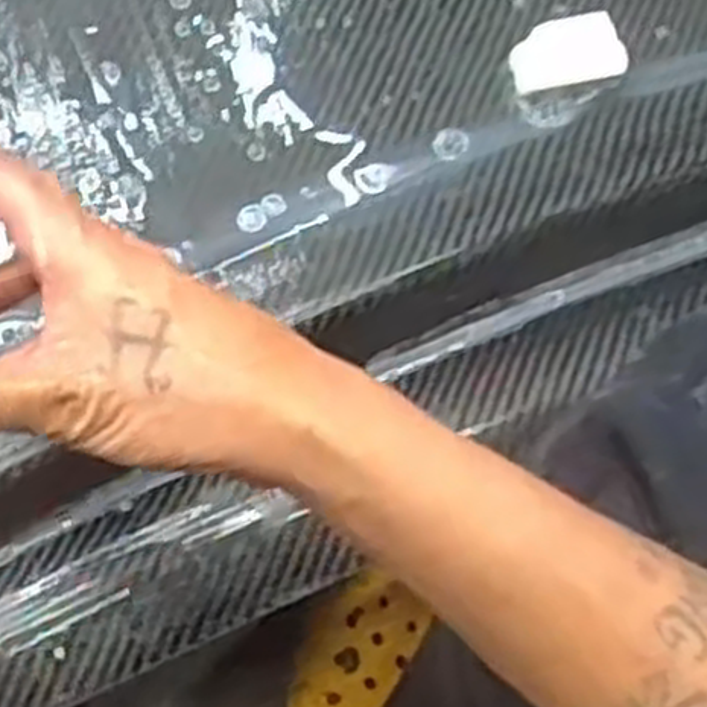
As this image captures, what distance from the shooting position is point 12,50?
0.494 m

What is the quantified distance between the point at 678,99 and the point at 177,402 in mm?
330

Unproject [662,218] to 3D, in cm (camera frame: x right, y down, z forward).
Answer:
(13.3, -6.0, 54.9)

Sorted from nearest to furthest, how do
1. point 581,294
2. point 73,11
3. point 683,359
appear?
point 683,359
point 73,11
point 581,294

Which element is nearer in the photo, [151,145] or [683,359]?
[683,359]

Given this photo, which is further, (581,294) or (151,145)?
(581,294)

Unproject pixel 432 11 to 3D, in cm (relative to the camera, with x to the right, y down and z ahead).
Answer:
(3.5, -15.5, 54.7)

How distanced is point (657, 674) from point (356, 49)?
1.015 ft

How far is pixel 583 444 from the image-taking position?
0.418m

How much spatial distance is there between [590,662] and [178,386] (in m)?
0.129

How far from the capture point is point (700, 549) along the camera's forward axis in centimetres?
38.1

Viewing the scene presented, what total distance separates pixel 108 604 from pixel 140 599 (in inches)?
0.49

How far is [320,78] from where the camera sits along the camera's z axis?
0.528m

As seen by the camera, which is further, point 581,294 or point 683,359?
point 581,294

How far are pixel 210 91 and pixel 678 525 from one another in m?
0.259

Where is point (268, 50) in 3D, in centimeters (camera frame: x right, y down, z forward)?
(-3.7, -13.2, 52.0)

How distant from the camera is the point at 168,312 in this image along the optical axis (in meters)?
0.336

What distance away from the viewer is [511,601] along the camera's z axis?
33.0cm

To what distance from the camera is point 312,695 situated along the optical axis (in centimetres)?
72.5

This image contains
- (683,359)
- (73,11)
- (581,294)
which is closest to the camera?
(683,359)

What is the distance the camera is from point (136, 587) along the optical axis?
0.467 m

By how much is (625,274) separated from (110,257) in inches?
11.29

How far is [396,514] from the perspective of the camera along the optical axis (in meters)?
0.331
